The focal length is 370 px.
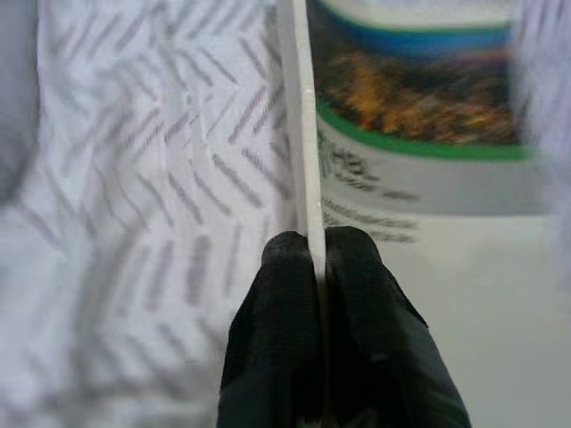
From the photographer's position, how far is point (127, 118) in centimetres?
17.0

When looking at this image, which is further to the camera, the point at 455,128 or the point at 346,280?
the point at 455,128

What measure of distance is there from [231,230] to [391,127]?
95 millimetres

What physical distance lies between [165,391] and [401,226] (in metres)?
0.124

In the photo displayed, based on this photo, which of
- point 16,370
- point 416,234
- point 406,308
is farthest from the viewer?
point 416,234

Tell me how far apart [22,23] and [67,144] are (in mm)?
69

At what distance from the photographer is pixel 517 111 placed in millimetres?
199

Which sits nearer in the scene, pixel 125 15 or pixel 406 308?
pixel 406 308

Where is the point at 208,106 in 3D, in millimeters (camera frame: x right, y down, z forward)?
(-40, -54, 178)

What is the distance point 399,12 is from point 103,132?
0.565 feet

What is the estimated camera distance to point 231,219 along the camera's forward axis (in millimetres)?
165

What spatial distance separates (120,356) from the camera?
0.142m

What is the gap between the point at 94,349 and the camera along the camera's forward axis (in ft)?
0.462

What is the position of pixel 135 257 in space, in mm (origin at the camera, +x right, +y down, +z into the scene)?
(-66, 18, 153)

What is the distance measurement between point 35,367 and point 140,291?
0.149 ft

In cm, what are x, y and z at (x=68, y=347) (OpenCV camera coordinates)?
(-8.6, 5.2, 13.9)

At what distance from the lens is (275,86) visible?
0.187 m

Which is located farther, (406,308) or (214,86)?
(214,86)

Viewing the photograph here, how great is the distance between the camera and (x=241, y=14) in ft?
0.647

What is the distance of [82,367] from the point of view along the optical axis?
138mm

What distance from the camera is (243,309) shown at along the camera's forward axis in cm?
7.0

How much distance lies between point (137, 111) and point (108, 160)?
0.093ft

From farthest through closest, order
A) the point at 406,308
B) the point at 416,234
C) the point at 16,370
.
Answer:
the point at 416,234 → the point at 16,370 → the point at 406,308
